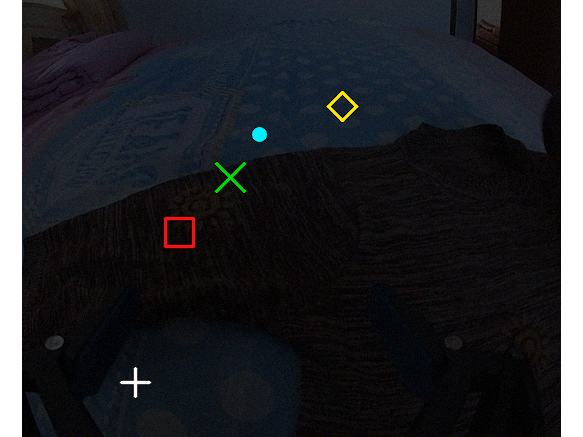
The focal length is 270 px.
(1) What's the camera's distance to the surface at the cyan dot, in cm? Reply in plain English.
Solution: Approximately 29.5 centimeters.
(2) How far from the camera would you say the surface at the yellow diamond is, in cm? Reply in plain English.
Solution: The depth is 34.6 centimeters.
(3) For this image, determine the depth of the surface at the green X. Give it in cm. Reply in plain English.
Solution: Maybe 24.1 centimeters.
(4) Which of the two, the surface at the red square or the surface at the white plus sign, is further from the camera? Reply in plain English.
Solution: I'd go with the surface at the red square.
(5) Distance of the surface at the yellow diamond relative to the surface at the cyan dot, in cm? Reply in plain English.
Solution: Somewhere around 13.1 centimeters.
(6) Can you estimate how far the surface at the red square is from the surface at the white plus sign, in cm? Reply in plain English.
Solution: They're about 11.6 centimeters apart.
